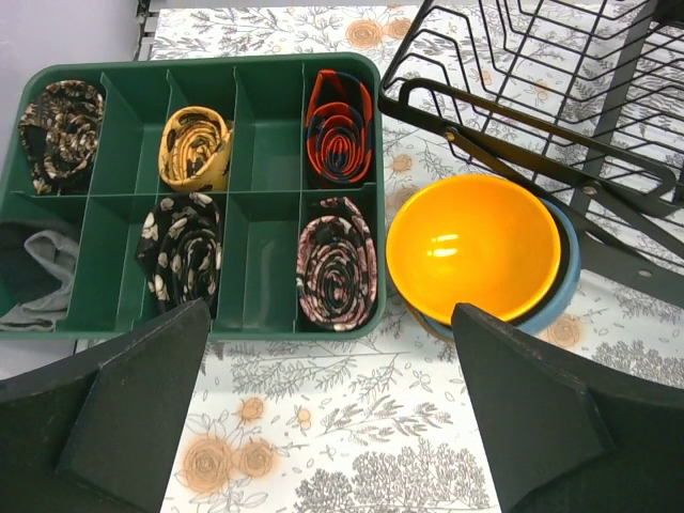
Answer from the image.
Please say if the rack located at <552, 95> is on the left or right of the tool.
Right for the rack located at <552, 95>.
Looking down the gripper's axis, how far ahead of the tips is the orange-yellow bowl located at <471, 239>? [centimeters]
Close to 12.7 centimeters.
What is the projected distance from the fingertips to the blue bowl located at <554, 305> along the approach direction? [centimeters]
6.1 centimeters ahead.
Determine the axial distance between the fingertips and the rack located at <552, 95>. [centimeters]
Still 31.6 centimeters.
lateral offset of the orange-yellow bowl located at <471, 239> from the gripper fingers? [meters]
Around 0.102 meters right.
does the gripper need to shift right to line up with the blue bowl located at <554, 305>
Yes
